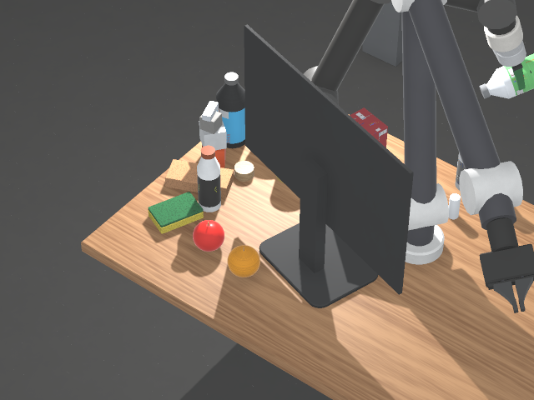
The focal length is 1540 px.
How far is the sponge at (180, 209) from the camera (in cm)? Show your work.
Real span ≈ 10.4 cm
Edges: (152, 221), (197, 203)
Span in pixels = √((197 − 152)² + (221 − 203)²) = 48 px
Depth = focal length × real span ÷ span in pixels = 1540 × 10.4 ÷ 48 = 333.7 cm
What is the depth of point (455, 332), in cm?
306.7
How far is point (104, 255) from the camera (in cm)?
321.8
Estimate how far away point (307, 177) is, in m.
3.014
